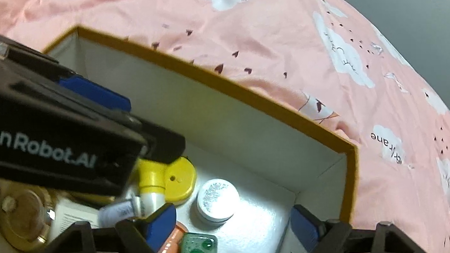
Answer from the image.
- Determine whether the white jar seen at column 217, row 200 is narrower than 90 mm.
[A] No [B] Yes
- [B] Yes
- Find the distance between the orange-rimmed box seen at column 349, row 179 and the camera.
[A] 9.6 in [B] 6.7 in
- [B] 6.7 in
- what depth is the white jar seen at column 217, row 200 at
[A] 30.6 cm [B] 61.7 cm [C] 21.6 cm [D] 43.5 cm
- [C] 21.6 cm
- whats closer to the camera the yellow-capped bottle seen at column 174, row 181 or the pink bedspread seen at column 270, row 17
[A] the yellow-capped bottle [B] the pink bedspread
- [A] the yellow-capped bottle
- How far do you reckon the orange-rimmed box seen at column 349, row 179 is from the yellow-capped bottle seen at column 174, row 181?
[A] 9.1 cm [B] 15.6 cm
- [B] 15.6 cm
